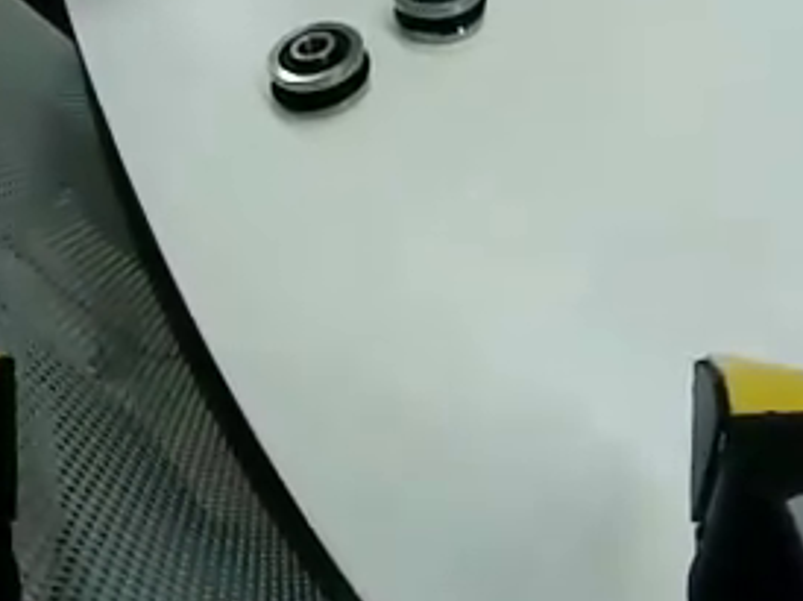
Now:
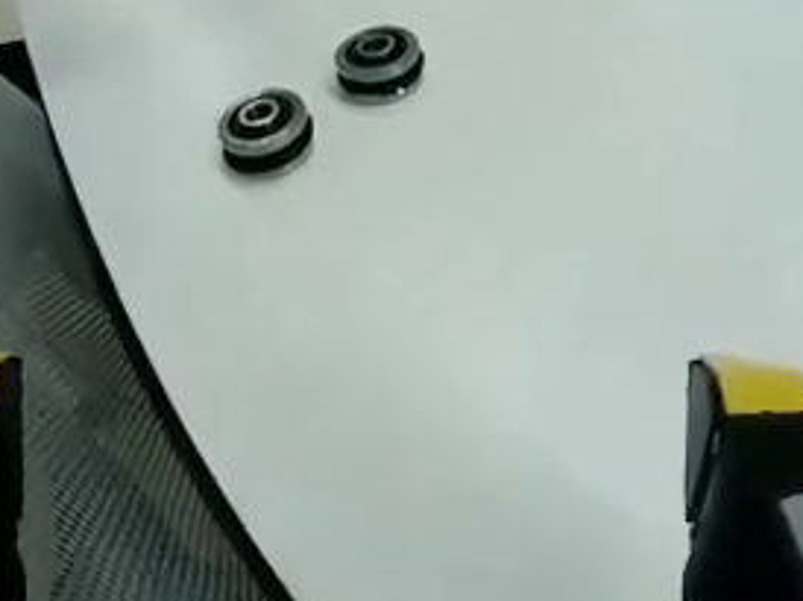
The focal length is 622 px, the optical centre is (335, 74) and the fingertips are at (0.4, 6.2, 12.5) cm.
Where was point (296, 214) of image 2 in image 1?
[349, 154]
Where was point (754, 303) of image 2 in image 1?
[785, 285]
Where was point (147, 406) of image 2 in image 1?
[181, 359]
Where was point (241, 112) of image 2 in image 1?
[293, 45]
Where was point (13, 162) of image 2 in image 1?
[40, 104]
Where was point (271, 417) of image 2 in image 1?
[320, 373]
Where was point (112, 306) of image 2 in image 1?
[145, 251]
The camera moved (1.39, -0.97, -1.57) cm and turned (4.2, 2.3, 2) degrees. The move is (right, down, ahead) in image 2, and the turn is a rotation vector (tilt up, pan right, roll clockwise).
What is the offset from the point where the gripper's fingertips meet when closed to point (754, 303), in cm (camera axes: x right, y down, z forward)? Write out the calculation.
In image 1: (785, 285)
Lens distortion: too large to triangulate
Depth ~ 16.6 cm
Right of the camera ~ 14.2 cm
Down from the camera ~ 7.8 cm
From the fingertips = (right, down, depth) - fingertips = (14.2, 7.8, 16.6) - (0.4, 6.2, 12.5) = (13.8, 1.6, 4.1) cm
Between the fingers? no
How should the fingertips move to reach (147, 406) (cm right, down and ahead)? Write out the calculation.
In image 1: (181, 359)
Lens distortion: too large to triangulate
Depth ~ 21.5 cm
Right of the camera ~ -7.5 cm
Down from the camera ~ 13.2 cm
From the fingertips = (right, down, depth) - fingertips = (-7.5, 13.2, 21.5) - (0.4, 6.2, 12.5) = (-7.9, 7.0, 9.0) cm
Between the fingers? no
